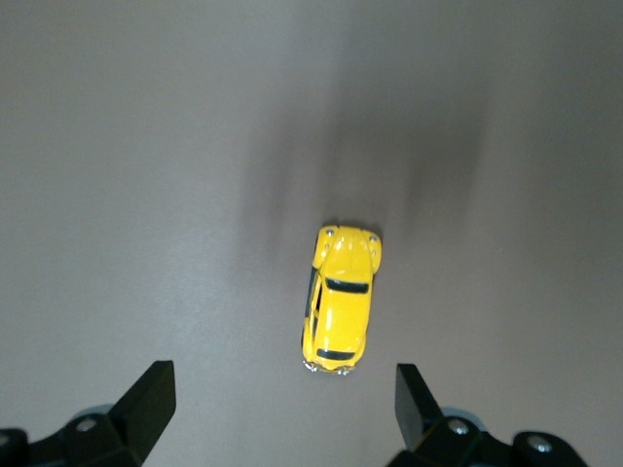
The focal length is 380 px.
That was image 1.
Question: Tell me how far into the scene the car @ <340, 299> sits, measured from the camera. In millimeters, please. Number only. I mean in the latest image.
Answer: 250

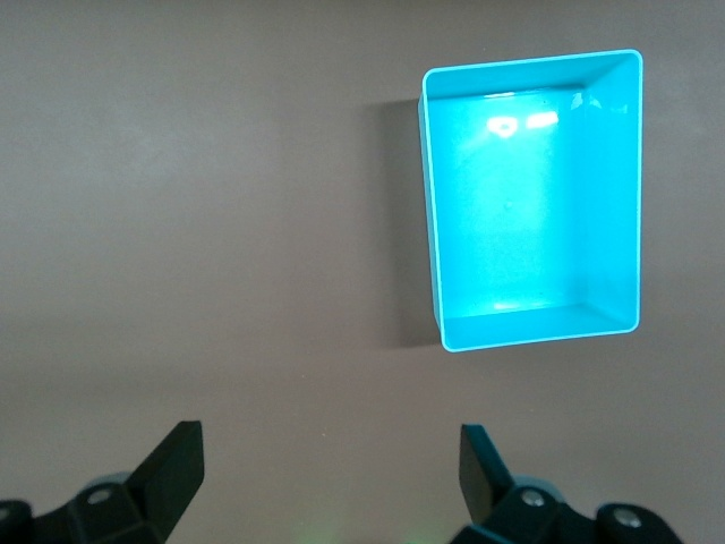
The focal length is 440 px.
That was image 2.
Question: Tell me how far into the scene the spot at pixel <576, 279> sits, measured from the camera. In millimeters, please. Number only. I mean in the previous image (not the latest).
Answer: 295

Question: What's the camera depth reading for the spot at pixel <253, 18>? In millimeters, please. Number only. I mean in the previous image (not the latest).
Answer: 261

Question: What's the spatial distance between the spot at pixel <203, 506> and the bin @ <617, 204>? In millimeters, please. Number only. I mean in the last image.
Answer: 720

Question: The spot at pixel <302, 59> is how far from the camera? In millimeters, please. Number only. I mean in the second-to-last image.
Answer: 266

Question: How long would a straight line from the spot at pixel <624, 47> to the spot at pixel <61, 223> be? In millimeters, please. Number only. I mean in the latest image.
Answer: 780

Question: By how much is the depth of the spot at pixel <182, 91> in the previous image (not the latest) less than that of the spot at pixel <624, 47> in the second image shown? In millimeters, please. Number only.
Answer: 301

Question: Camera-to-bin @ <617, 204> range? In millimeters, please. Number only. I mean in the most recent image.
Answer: 531

